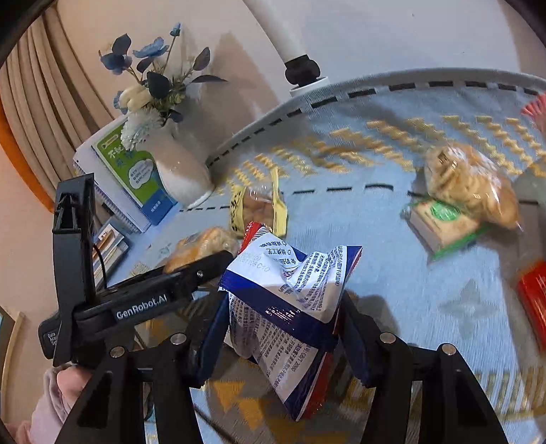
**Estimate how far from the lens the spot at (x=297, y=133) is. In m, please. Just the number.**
0.242

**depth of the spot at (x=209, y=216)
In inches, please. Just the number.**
13.6

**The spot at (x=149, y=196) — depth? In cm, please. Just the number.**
46.4

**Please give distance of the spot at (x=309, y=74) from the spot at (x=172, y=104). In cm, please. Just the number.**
25.3

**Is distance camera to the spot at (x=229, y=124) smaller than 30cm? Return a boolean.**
false

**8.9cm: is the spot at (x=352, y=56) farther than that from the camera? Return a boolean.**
true

